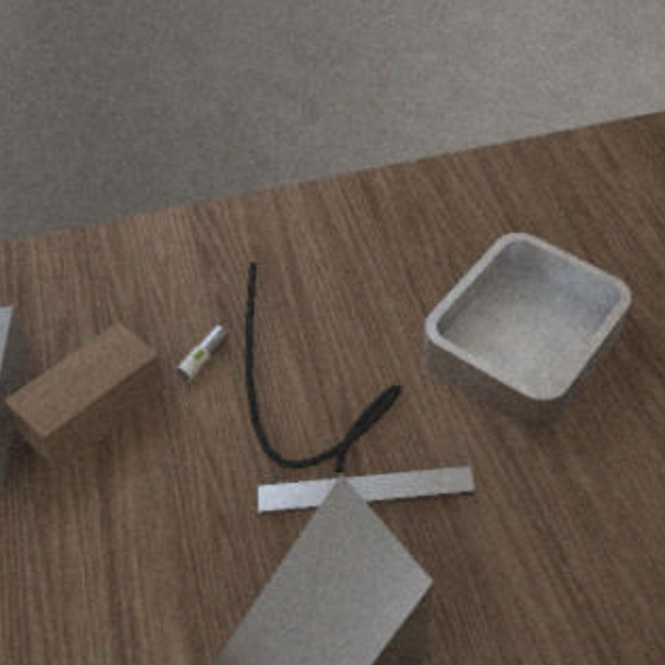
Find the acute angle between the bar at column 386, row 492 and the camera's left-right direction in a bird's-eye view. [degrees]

Approximately 4 deg

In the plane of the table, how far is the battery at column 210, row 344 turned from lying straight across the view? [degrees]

Approximately 58 deg

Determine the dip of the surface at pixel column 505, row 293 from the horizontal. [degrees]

Approximately 0 deg

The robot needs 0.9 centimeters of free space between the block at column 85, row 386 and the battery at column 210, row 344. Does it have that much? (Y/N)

Y

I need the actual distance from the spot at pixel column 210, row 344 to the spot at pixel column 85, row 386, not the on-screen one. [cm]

Approximately 10.6 centimeters

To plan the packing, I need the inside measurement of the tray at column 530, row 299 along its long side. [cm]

Approximately 12.9 centimeters

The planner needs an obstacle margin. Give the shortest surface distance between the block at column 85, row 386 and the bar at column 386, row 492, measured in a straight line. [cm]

Approximately 11.7 centimeters

